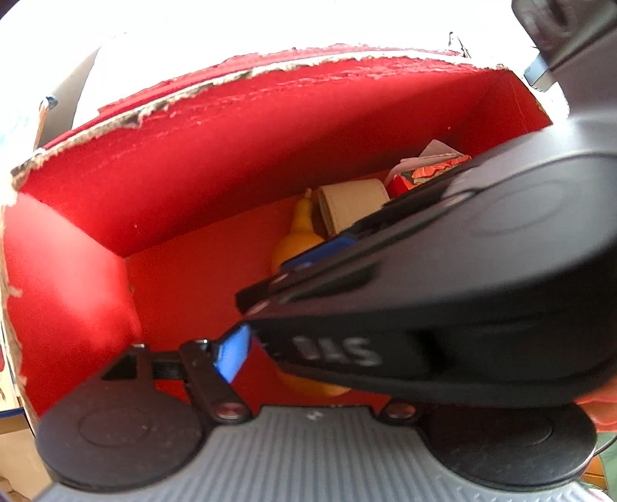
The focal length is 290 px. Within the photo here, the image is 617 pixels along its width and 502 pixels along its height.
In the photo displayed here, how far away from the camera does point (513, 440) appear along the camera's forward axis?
41mm

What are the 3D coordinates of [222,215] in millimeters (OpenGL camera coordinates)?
(-65, 28, -188)

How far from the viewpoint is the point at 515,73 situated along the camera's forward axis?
12.7 cm

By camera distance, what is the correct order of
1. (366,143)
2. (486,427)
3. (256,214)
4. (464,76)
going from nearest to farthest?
(486,427)
(464,76)
(366,143)
(256,214)

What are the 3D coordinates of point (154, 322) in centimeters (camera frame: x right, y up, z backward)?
(-11.2, -4.5, -17.1)

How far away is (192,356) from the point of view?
8.7 cm

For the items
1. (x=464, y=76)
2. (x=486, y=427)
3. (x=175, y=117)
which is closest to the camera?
(x=486, y=427)

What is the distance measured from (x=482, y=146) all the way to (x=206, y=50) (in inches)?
12.10

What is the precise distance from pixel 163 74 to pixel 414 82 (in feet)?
0.890

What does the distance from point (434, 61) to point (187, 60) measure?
27.6 centimetres

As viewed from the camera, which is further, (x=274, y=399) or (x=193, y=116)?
(x=274, y=399)

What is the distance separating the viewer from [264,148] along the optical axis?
0.444ft

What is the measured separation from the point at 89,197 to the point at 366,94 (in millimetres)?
143

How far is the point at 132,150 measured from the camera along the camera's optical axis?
0.094 m

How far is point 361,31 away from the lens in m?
0.303

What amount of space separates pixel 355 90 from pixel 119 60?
1.116ft

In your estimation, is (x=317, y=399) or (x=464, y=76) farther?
(x=317, y=399)

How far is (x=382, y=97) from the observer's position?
0.414 ft

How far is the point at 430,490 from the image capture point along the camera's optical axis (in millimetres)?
35

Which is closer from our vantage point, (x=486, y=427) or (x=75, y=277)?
(x=486, y=427)

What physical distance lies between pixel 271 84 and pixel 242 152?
0.043 m

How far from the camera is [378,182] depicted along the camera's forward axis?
0.184 metres

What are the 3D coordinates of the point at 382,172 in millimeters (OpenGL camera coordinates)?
(51, 66, -218)
